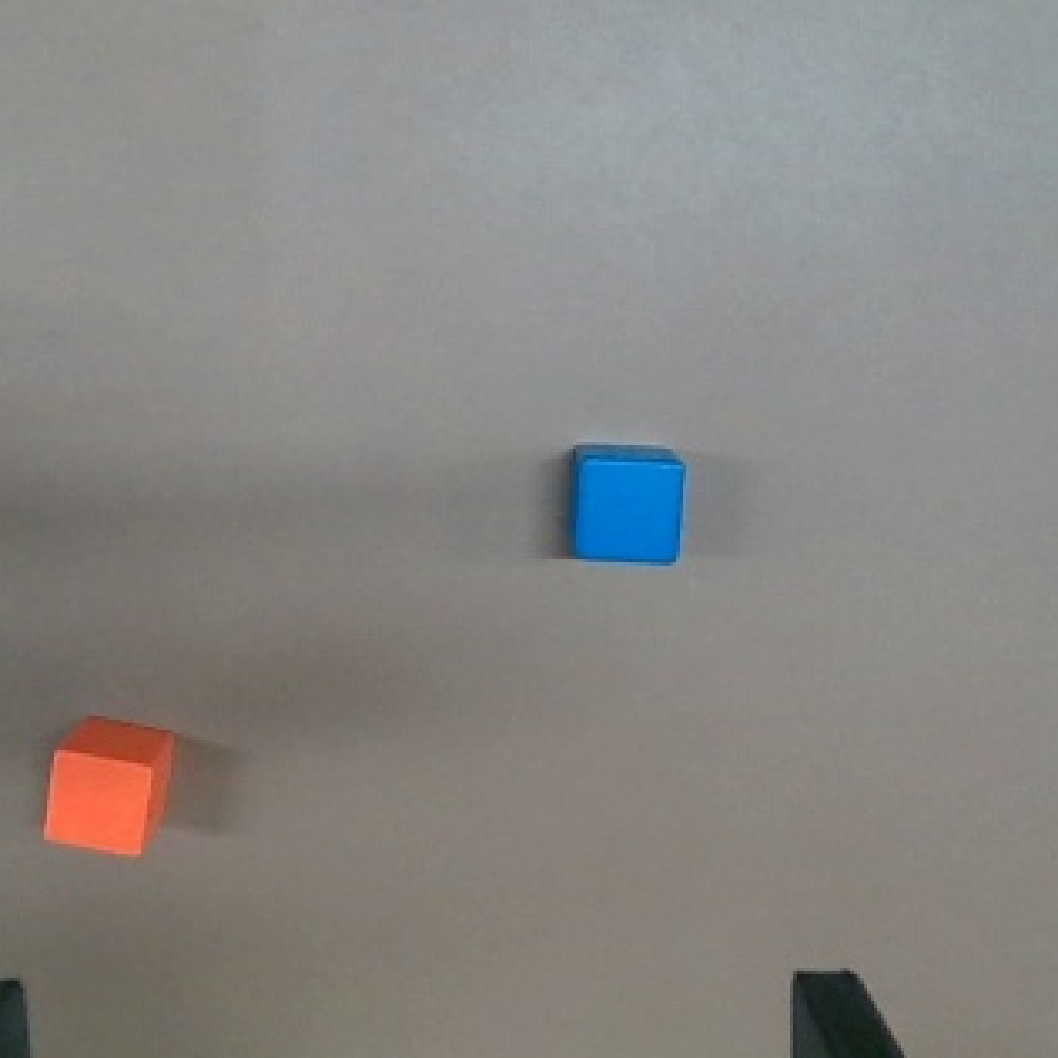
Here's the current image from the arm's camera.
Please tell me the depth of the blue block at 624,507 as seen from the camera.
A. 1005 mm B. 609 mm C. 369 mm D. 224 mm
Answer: B
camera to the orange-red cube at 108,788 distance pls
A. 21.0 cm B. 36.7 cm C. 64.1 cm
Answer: C
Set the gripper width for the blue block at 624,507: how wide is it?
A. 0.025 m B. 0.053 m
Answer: B
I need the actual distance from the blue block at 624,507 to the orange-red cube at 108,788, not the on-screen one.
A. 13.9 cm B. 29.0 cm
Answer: B
